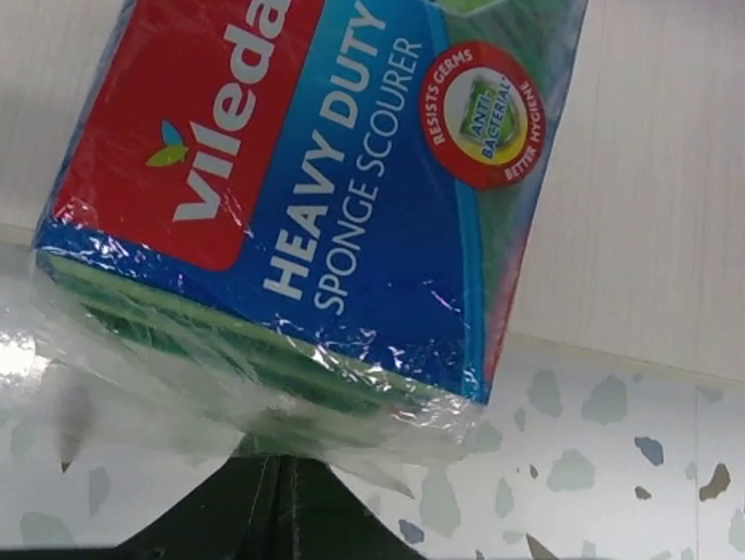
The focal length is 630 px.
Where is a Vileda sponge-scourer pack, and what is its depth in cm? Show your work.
Pixel: (294, 199)
Opposite edges: (96, 81), (536, 194)
Apparent size = sqrt((536 - 96)^2 + (194 - 81)^2) = 454 px
Actual size: about 7.2 cm
Distance from the camera = focal length * actual size / apparent size = 630 * 7.2 / 454 = 10.0 cm
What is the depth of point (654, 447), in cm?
25.2
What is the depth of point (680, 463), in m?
0.254
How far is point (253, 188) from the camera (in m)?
0.092
